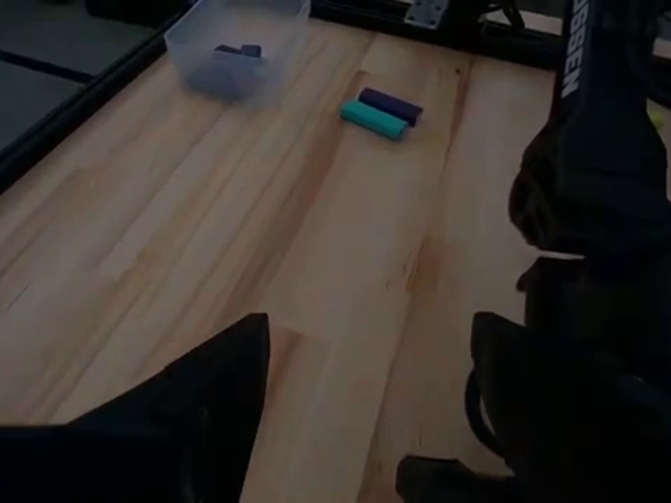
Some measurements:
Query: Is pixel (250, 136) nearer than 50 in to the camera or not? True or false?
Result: true
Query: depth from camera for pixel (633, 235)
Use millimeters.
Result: around 220 mm
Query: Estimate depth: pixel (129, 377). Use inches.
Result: around 12.5 in
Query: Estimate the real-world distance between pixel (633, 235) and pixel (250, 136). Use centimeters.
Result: around 38.4 cm
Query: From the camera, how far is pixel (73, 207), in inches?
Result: around 16.2 in
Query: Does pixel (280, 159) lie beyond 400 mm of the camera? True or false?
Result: true
